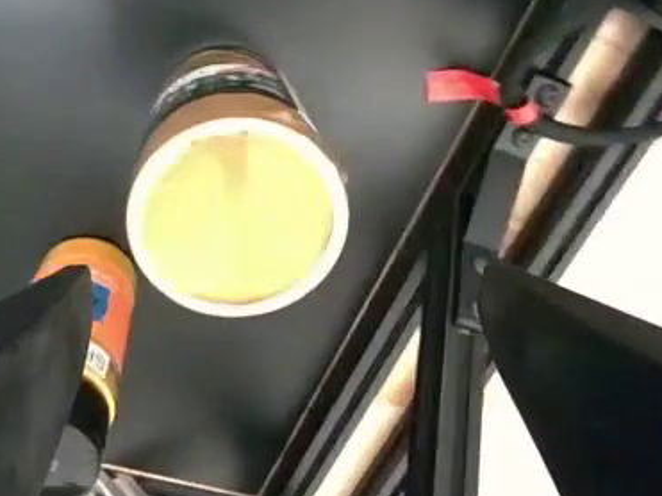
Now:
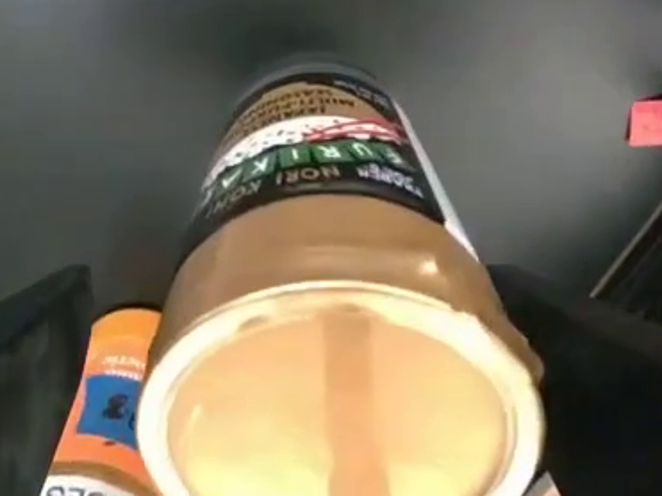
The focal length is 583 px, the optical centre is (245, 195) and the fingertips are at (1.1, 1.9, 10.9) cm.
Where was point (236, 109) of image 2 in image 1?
[169, 76]
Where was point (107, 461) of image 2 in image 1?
[99, 337]
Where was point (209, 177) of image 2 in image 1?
[157, 102]
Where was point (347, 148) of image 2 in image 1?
[242, 76]
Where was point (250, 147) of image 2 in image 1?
[183, 81]
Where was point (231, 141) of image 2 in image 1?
[170, 83]
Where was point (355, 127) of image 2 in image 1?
[248, 69]
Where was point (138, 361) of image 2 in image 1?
[108, 275]
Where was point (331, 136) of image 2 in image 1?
[233, 72]
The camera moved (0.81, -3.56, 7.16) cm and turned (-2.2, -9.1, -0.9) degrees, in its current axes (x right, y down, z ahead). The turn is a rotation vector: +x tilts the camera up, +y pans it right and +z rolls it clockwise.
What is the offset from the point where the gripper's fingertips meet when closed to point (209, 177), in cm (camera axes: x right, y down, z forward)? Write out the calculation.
In image 1: (157, 102)
Lens distortion: small
Corrected for the turn = (157, 102) rotated by (2.2, 9.1, 0.9) degrees = (252, 79)
Shift in y = 79 − 177 = -98 px
Pixels from centre = 79 − 195 = -116 px
Depth = (focal length × move down − pixels from centre × move ahead) / shift = (583 × (-3.56) − (-116) × 7.16) / (-98) = (-2075.48 − (-830.56)) / (-98) = -1244.92 / (-98) = 12.7 cm
Right of the camera = (x − centre x) × depth / focal length = (209 − 245) × 12.7 / 583 = -0.8 cm
Down from the camera = (y − centre y) × depth / focal length = (177 − 195) × 12.7 / 583 = -0.4 cm
From the fingertips = (right, down, depth) − fingertips = (-0.8, -0.4, 12.7) − (1.1, 1.9, 10.9) = (-1.9, -2.3, 1.8) cm
Between the fingers? no
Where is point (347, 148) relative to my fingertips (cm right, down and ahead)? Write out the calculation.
In image 1: (242, 76)
Lens distortion: small
Corrected for the turn = (242, 76) rotated by (2.2, 9.1, 0.9) degrees = (338, 52)
Shift in y = 52 − 148 = -96 px
Pixels from centre = 52 − 195 = -143 px
Depth = (focal length × move down − pixels from centre × move ahead) / shift = (583 × (-3.56) − (-143) × 7.16) / (-96) = (-2075.48 − (-1023.88)) / (-96) = -1051.6 / (-96) = 11.0 cm
Right of the camera = (x − centre x) × depth / focal length = (347 − 245) × 11.0 / 583 = 1.9 cm
Down from the camera = (y − centre y) × depth / focal length = (148 − 195) × 11.0 / 583 = -0.9 cm
From the fingertips = (right, down, depth) − fingertips = (1.9, -0.9, 11.0) − (1.1, 1.9, 10.9) = (0.8, -2.8, 0.1) cm
Between the fingers? no
